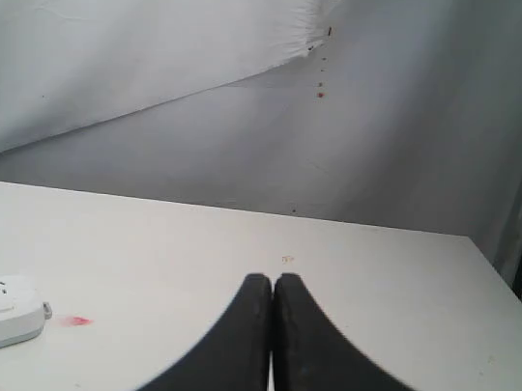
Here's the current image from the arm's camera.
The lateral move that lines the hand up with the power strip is 21.9 cm left.
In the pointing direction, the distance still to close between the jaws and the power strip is 24.4 cm.
